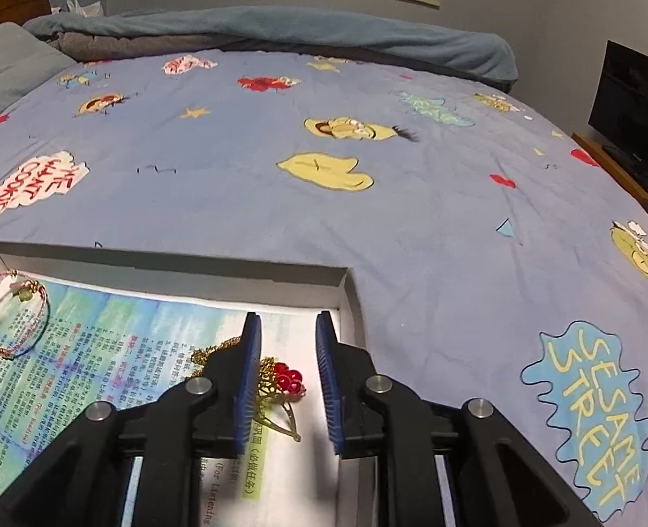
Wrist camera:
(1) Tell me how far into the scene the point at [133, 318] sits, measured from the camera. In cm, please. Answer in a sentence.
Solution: The point at [133, 318] is at a depth of 17.9 cm.
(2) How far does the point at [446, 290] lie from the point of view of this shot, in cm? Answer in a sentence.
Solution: In camera coordinates, the point at [446, 290] has a depth of 22.3 cm.
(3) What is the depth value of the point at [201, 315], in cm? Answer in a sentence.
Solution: The range from the camera to the point at [201, 315] is 18.7 cm.
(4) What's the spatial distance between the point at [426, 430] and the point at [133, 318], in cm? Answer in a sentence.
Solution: Measured point to point, the point at [426, 430] and the point at [133, 318] are 18.2 cm apart.
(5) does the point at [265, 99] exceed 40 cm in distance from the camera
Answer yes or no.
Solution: yes
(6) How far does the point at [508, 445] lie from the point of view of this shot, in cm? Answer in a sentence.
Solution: Seen from the camera, the point at [508, 445] lies at a depth of 5.4 cm.
